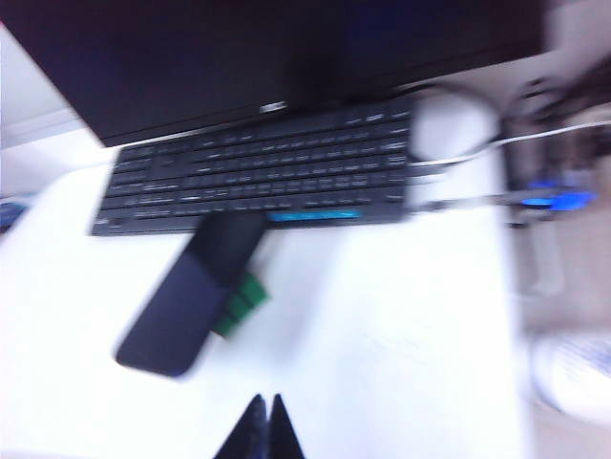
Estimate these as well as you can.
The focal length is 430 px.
Estimate how far from the lens the green cube is. Report lengths in millimetres.
400 mm
Can u tell how long the phone is
Report lengths in millimetres.
163 mm
how far between the phone at (192, 292) and the green cube at (245, 295)
Report lengths in millimetres.
52 mm
